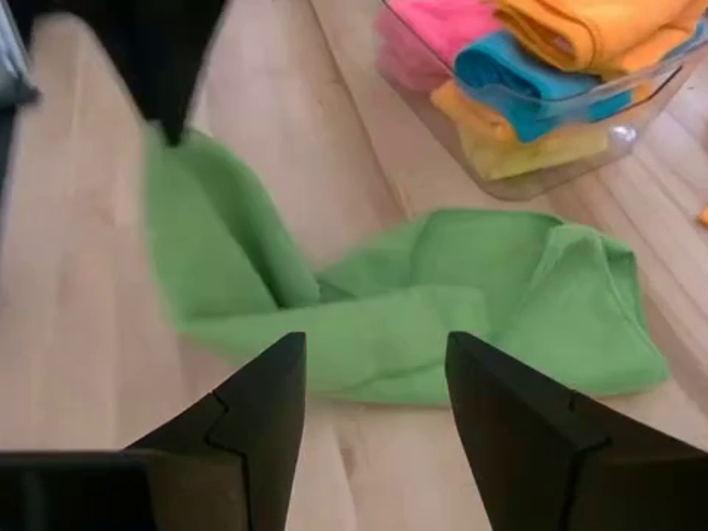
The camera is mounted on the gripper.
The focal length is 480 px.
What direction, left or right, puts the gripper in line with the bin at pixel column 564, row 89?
Right

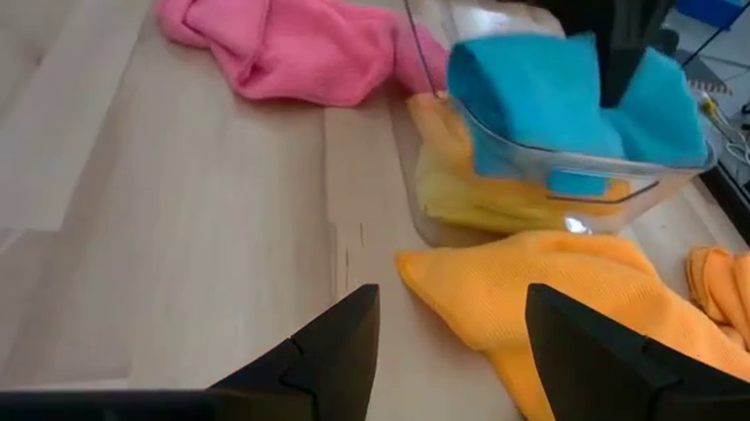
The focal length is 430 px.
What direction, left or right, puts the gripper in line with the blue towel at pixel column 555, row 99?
Right

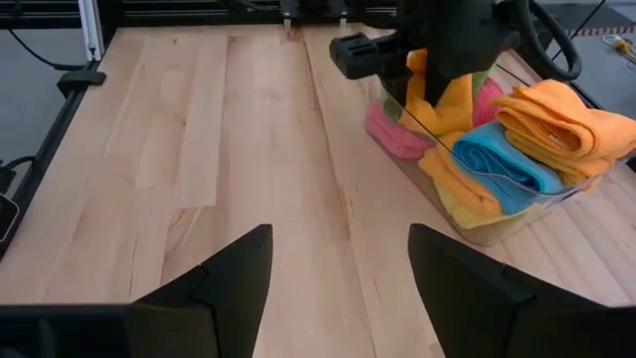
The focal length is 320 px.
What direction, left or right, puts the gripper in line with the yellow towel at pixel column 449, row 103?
Right

